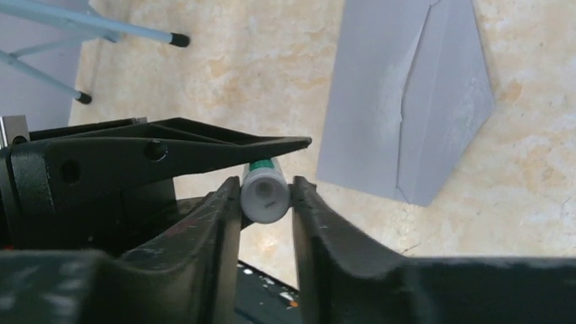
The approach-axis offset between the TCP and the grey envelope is 18.7 cm.
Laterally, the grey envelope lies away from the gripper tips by 14.4 cm to the right.
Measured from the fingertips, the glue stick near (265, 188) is 0.9 cm away.
